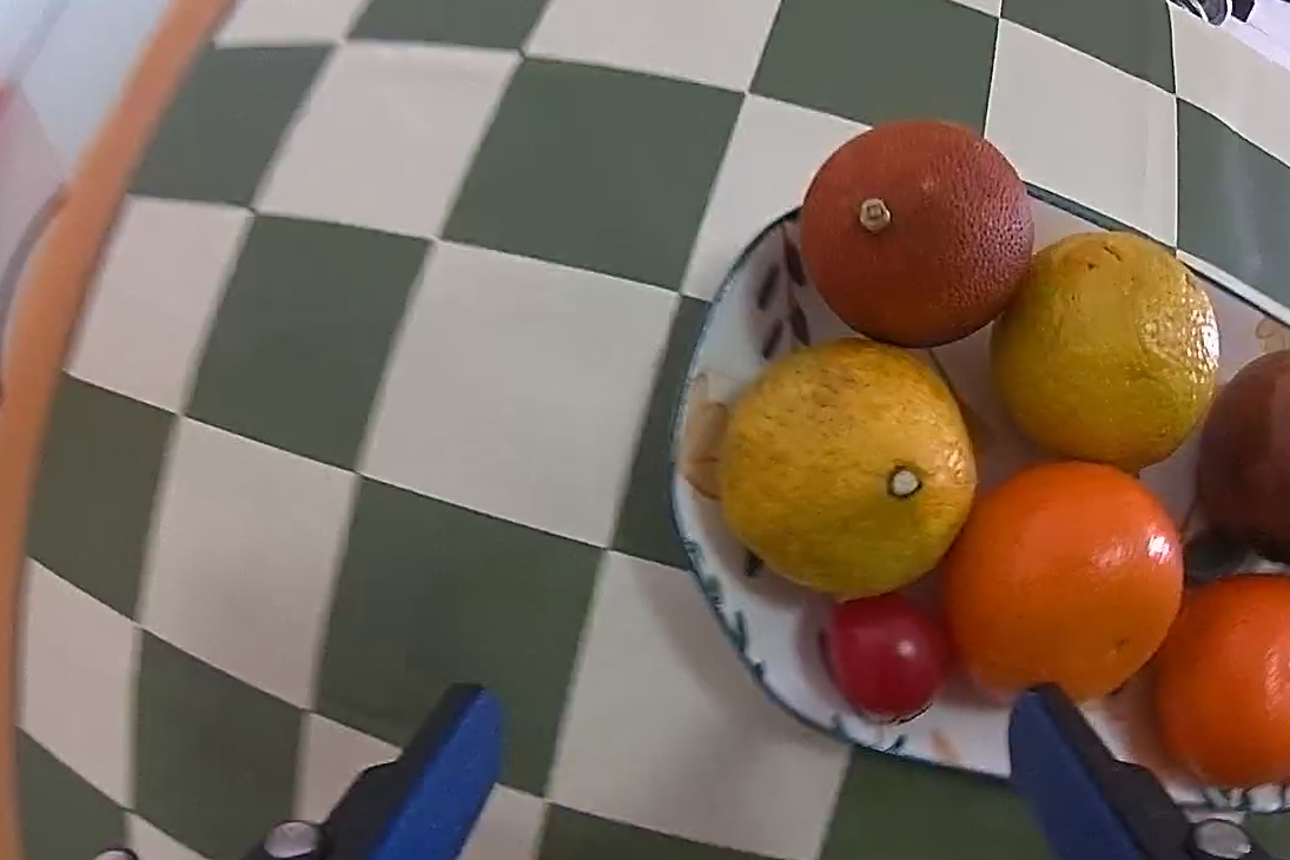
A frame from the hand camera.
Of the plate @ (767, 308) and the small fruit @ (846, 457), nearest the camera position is the small fruit.
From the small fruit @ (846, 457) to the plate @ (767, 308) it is 6.0 cm.
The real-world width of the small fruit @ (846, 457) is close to 5.4 cm.
